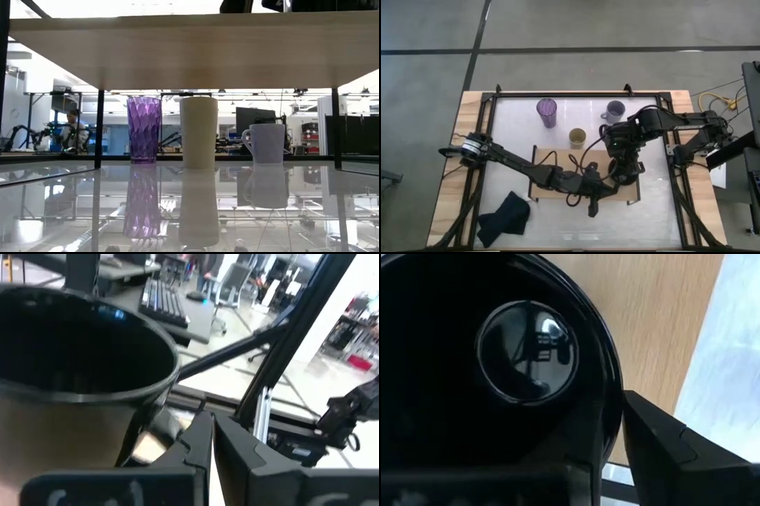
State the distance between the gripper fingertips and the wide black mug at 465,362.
106 millimeters

